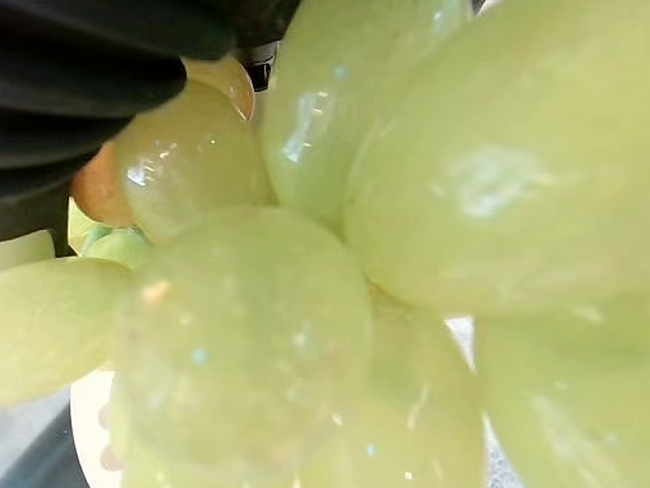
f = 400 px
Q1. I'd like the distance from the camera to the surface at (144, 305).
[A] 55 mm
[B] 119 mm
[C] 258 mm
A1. A

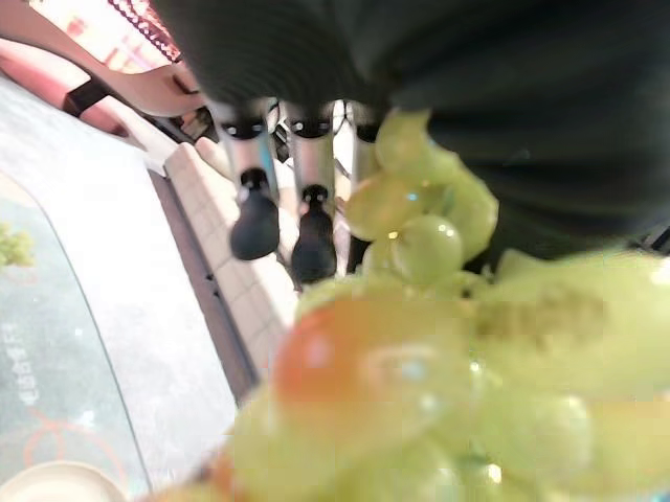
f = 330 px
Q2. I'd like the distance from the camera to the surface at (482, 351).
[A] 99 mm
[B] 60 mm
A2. B

